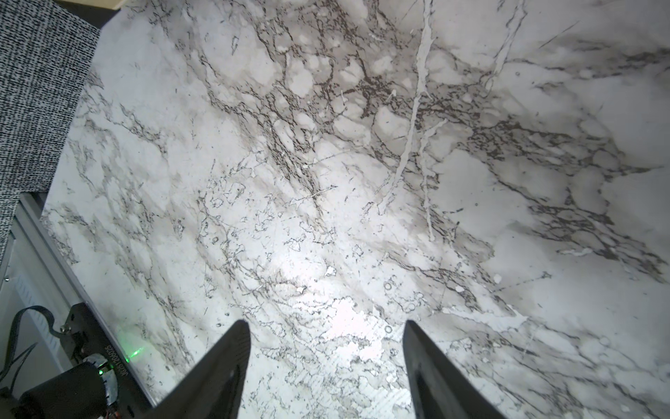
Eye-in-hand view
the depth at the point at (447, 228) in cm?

The camera depth at the point at (447, 228) is 16.3 centimetres.

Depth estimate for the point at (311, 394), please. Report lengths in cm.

The z-distance from the camera to the point at (311, 394) is 19.9 centimetres.

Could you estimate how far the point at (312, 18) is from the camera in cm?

The range from the camera to the point at (312, 18) is 19.8 centimetres.

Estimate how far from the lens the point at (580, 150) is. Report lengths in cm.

The estimated depth of the point at (580, 150) from the camera is 14.0 centimetres.

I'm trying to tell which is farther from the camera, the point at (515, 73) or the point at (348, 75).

Given the point at (515, 73) and the point at (348, 75), the farther one from the lens is the point at (348, 75).

